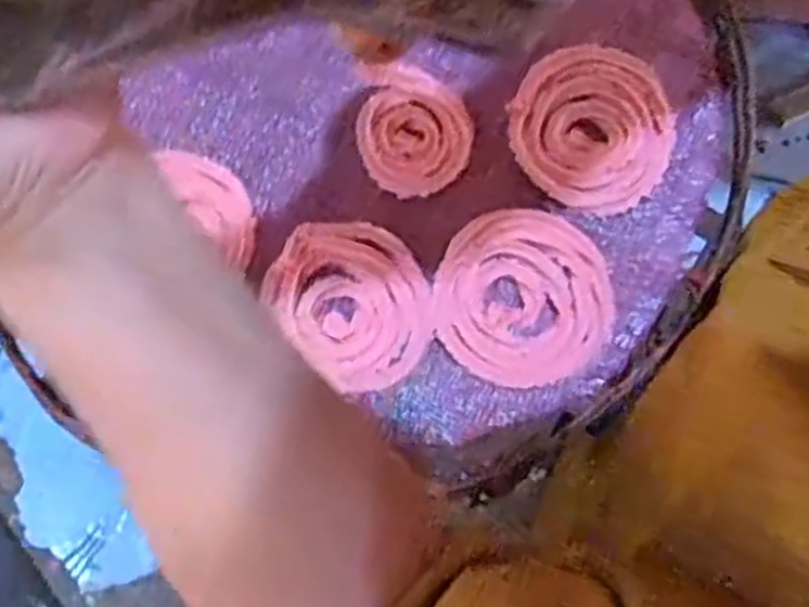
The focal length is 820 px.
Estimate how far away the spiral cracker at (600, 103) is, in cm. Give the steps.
Opposite edges: (591, 44), (591, 214)
True span ≈ 8.1 cm
Span in pixels = 214 − 44 = 170 px
Distance = focal length × true span ÷ span in pixels = 820 × 8.1 ÷ 170 = 39.1 cm
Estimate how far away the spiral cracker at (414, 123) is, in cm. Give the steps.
Opposite edges: (407, 65), (407, 199)
True span ≈ 6.4 cm
Span in pixels = 199 − 65 = 134 px
Distance = focal length × true span ÷ span in pixels = 820 × 6.4 ÷ 134 = 39.2 cm
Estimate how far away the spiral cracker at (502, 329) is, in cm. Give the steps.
Opposite edges: (434, 299), (613, 299)
True span ≈ 8.2 cm
Span in pixels = 613 − 434 = 179 px
Distance = focal length × true span ÷ span in pixels = 820 × 8.2 ÷ 179 = 37.6 cm
